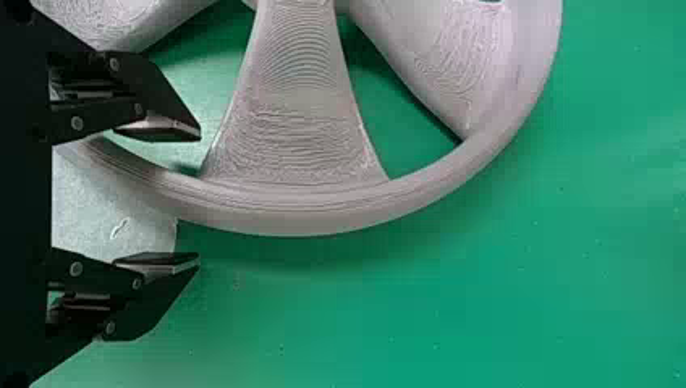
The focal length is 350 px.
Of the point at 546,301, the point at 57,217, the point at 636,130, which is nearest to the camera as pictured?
the point at 57,217

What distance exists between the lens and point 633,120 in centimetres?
23.9

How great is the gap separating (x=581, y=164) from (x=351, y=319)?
0.178 m

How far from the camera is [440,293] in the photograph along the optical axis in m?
0.192

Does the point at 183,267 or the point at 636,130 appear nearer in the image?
the point at 183,267

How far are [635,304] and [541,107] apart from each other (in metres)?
0.134

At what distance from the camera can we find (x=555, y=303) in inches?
7.92

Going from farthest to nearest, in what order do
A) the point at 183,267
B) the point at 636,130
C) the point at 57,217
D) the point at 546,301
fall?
the point at 636,130 > the point at 546,301 > the point at 57,217 > the point at 183,267

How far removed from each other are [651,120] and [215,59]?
292mm

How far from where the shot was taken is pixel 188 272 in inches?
5.18

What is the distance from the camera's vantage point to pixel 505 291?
0.649ft

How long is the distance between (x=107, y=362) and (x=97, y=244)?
0.182 ft

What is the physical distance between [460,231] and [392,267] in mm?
46

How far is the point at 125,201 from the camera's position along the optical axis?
173mm

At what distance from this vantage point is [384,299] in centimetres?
18.6

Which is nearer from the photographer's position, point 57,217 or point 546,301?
point 57,217

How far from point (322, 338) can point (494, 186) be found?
0.133 m

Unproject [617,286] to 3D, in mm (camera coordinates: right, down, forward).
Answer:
(165, 55, 210)

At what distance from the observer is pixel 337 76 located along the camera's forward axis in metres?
0.178

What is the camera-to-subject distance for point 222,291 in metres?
0.175

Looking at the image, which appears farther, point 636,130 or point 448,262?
point 636,130

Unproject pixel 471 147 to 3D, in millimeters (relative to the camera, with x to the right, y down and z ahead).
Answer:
(61, -24, 168)

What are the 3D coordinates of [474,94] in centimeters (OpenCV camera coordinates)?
(7.6, -6.0, 20.4)
